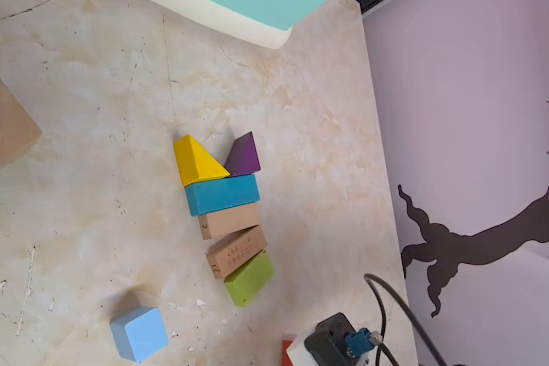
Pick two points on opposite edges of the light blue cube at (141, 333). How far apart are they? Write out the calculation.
True span ≈ 4.0 cm
Edge pixels: (115, 344), (164, 325)
Span in the image = √((164 − 115)² + (344 − 325)²) = 53 px
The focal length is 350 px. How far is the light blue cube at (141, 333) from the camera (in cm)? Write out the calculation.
Distance from the camera = focal length × true span / span in the image = 350 × 4.0 / 53 = 26.4 cm
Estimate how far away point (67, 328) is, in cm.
26.0
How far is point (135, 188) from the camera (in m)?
0.313
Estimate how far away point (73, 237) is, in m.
0.272
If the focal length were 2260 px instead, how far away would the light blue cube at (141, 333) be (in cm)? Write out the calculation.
Distance from the camera = focal length × true span / span in the image = 2260 × 4.0 / 53 = 170.6 cm
